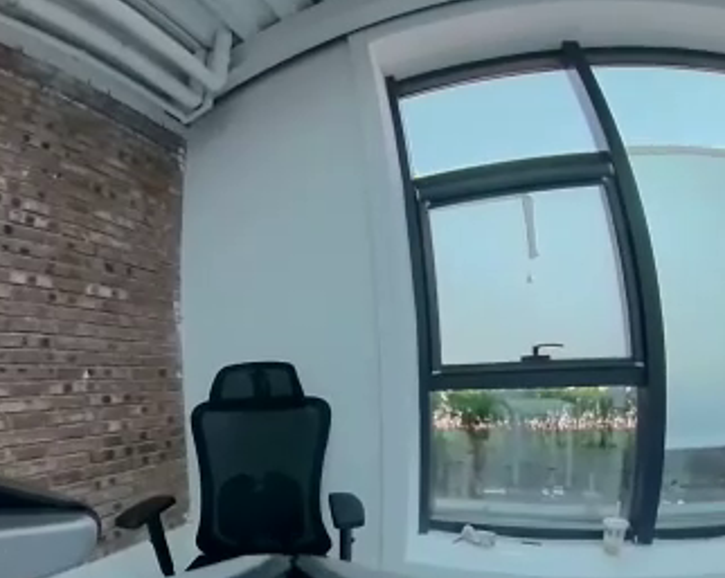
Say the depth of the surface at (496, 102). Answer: The surface at (496, 102) sits 164 cm from the camera.
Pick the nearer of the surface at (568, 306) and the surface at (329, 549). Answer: In this photo, of the surface at (568, 306) and the surface at (329, 549), the one closer to the camera is the surface at (329, 549).
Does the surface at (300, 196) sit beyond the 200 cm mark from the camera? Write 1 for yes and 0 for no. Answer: 0
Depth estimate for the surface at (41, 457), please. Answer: In this image, the depth of the surface at (41, 457) is roughly 76 cm.
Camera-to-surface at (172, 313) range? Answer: Looking through the camera, the surface at (172, 313) is about 153 cm away.
